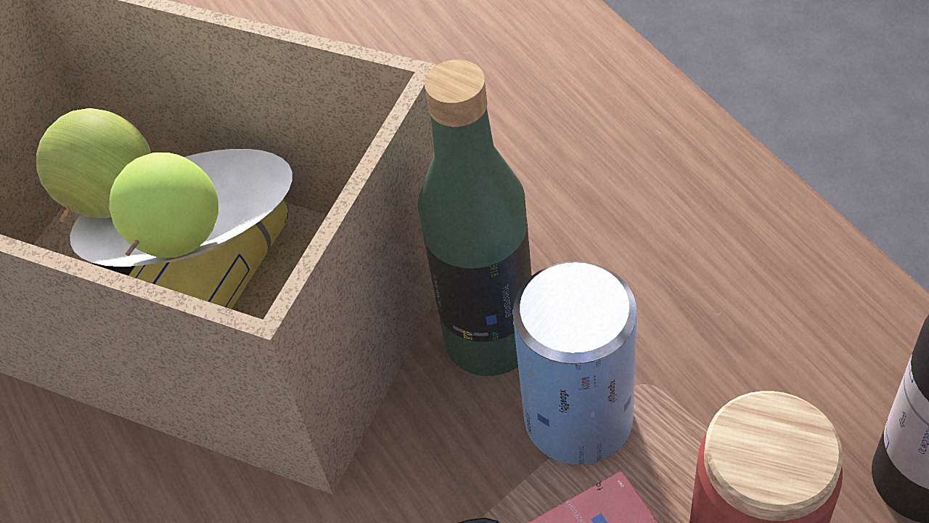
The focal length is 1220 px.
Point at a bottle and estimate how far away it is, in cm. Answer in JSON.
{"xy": [472, 224], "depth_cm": 65.3}
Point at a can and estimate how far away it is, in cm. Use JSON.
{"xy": [576, 360], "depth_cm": 63.0}
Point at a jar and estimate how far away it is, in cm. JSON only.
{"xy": [768, 463], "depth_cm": 56.8}
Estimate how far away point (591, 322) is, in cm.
64.0
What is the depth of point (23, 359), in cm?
76.6
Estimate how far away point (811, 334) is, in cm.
76.5
